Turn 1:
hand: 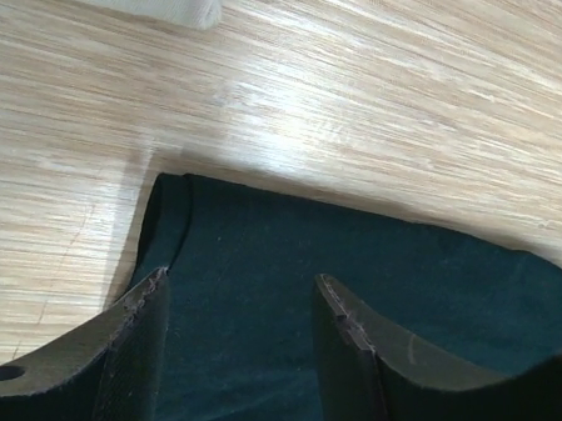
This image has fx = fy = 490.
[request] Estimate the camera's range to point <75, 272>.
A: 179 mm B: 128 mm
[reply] A
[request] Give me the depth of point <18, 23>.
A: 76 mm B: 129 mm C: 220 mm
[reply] B
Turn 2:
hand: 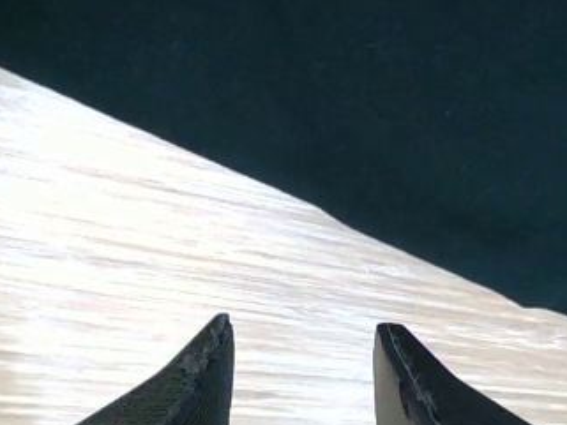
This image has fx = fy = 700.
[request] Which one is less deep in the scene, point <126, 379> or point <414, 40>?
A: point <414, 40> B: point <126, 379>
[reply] A
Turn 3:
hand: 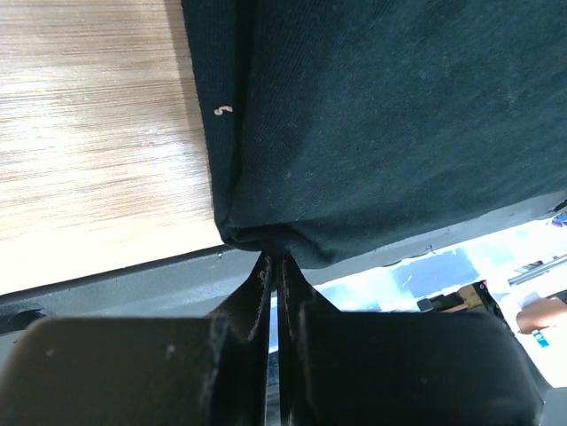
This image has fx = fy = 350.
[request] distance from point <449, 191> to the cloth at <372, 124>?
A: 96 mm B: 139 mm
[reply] A
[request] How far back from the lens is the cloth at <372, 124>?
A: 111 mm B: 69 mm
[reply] A
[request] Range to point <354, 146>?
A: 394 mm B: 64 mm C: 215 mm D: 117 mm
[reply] D
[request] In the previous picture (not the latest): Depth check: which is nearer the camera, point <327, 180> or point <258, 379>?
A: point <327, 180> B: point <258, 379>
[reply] A
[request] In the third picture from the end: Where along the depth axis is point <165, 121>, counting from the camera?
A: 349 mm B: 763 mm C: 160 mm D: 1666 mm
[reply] C
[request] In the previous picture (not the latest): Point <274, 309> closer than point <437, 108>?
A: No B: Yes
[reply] A
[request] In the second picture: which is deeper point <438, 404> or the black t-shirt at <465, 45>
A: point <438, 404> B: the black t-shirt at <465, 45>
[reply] B
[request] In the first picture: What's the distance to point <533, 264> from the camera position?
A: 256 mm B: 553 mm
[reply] A
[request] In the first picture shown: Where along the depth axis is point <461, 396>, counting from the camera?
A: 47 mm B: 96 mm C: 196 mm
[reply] A
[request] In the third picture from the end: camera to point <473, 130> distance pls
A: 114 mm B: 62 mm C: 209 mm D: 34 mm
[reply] C
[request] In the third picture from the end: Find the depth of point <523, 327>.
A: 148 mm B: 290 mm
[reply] B
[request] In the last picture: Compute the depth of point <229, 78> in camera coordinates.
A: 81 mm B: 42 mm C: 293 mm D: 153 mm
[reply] A
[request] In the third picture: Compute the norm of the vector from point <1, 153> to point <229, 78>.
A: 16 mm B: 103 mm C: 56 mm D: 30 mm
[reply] C
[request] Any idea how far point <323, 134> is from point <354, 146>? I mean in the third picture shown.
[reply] 16 mm
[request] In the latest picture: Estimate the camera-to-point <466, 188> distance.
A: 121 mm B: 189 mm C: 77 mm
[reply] B
